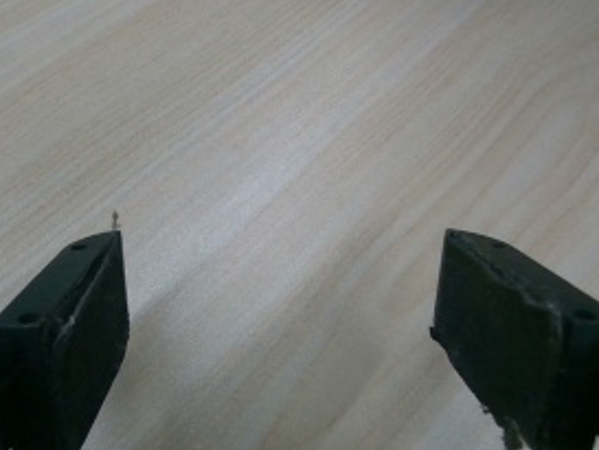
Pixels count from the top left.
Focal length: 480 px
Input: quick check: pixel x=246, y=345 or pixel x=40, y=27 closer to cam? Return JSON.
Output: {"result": "pixel x=246, y=345"}
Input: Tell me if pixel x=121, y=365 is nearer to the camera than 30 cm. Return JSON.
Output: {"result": true}
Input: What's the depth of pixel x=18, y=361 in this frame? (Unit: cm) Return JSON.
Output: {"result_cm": 5.8}
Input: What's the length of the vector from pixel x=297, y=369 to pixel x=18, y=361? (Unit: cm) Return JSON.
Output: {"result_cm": 7.0}
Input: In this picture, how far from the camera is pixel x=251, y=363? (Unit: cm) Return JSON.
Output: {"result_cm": 11.4}
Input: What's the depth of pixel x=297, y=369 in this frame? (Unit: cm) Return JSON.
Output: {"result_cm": 11.6}
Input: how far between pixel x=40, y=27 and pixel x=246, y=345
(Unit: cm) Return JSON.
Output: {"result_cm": 12.2}
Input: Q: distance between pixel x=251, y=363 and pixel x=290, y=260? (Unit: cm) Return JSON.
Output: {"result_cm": 2.9}
